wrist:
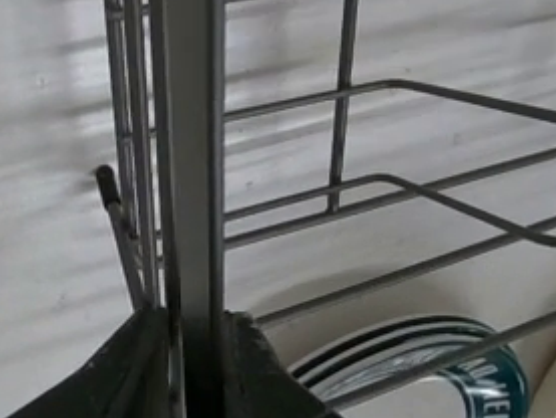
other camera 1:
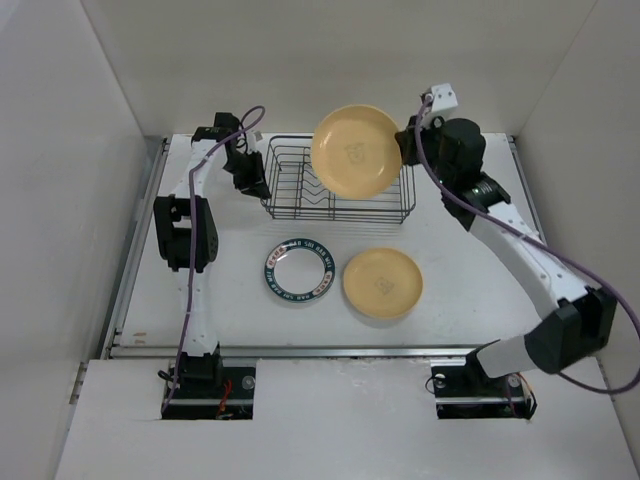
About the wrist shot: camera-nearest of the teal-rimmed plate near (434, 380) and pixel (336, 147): Pixel (336, 147).
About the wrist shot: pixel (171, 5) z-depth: 0.092 m.
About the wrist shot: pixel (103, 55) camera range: 0.198 m.
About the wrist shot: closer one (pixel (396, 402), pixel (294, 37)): Pixel (294, 37).
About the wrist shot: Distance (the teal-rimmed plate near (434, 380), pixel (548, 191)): 0.091 m.
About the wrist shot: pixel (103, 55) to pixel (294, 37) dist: 0.057 m.
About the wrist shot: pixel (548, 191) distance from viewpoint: 0.329 m.
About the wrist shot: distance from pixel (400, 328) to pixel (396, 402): 0.043 m.
